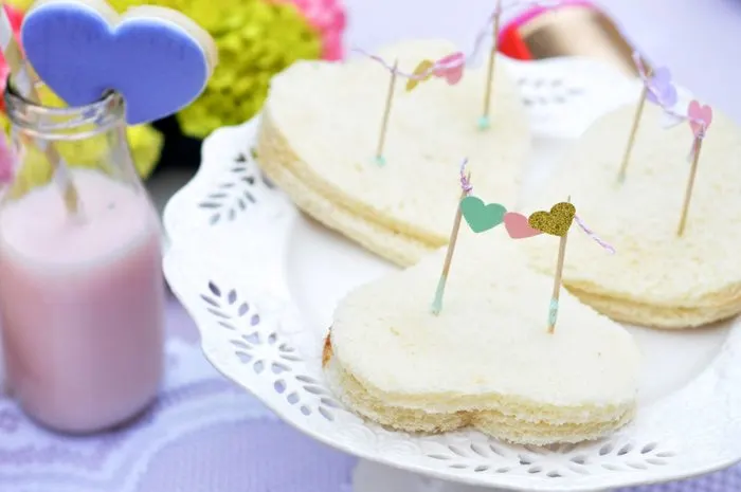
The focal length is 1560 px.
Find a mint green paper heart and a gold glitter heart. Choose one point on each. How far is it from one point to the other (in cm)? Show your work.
Mint green paper heart: at (482, 214), depth ~ 45.0 cm
Gold glitter heart: at (554, 219), depth ~ 44.7 cm
Offset in the image plane ~ 2.0 cm
Depth offset = 45.0 - 44.7 = 0.3 cm
Straight-line distance = sqrt(offset in the image plane**2 + depth offset**2) = sqrt(2.0**2 + 0.3**2) = 2.0 cm
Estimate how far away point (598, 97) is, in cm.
61.7
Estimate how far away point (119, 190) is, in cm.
53.0
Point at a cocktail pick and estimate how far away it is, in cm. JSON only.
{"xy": [452, 239], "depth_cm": 46.9}
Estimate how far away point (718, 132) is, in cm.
57.2
